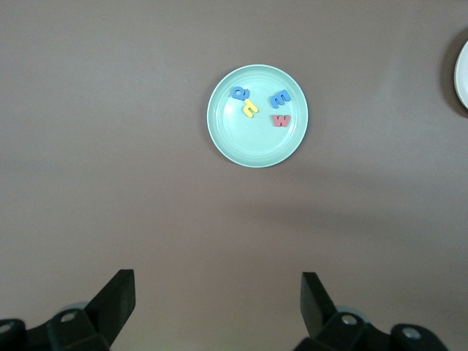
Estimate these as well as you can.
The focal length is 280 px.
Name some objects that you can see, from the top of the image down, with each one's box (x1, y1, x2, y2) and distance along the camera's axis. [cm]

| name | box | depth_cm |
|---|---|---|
| turquoise plate | [207, 64, 308, 167] | 58.7 |
| blue letter | [231, 86, 249, 100] | 56.6 |
| blue letter | [270, 90, 291, 109] | 56.9 |
| yellow letter | [244, 99, 259, 118] | 57.1 |
| red letter w | [272, 115, 290, 127] | 57.5 |

